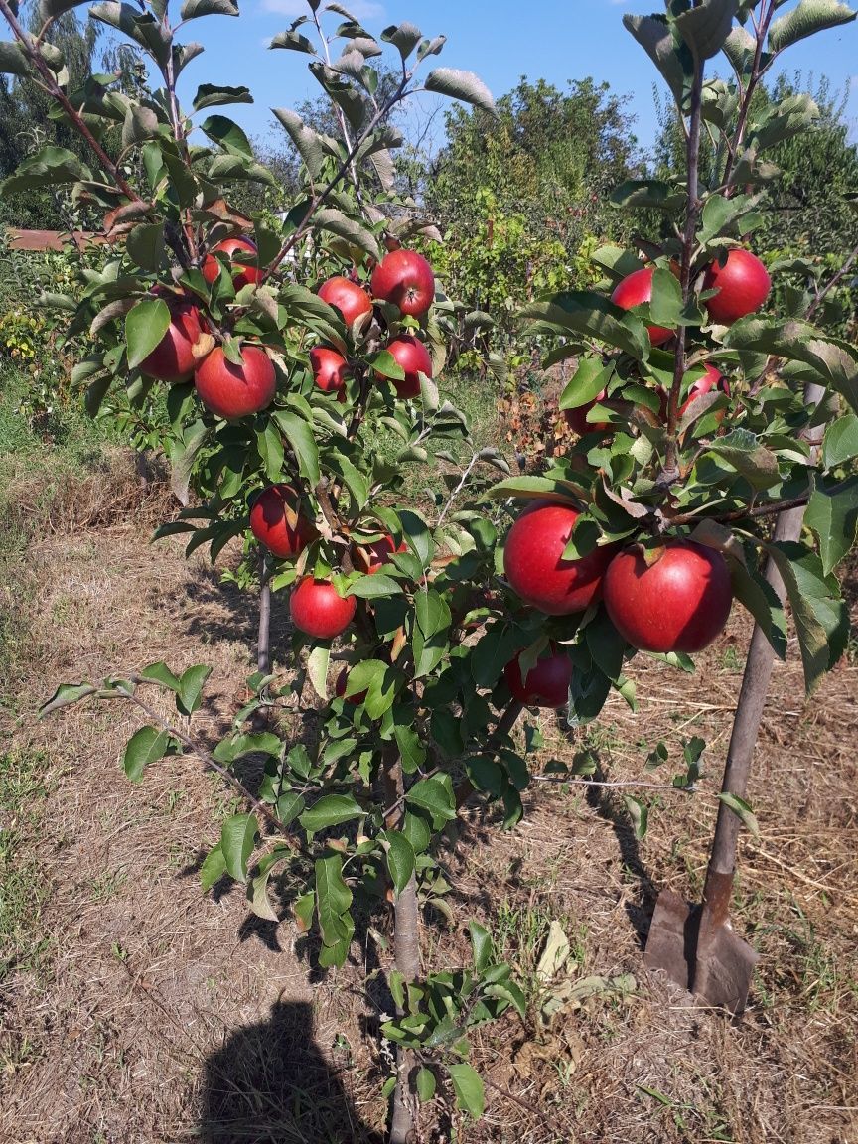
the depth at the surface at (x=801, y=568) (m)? The camera is 0.650 m from the surface at (x=801, y=568).
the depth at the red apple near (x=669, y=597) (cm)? Roughly 67.4 cm from the viewpoint.
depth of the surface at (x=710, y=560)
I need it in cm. About 69.0 cm from the camera.
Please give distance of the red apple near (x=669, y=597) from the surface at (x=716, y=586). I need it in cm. ~3.5 cm
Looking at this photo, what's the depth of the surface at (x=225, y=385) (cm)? Approximately 84.5 cm.
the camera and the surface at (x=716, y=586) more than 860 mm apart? Nope.
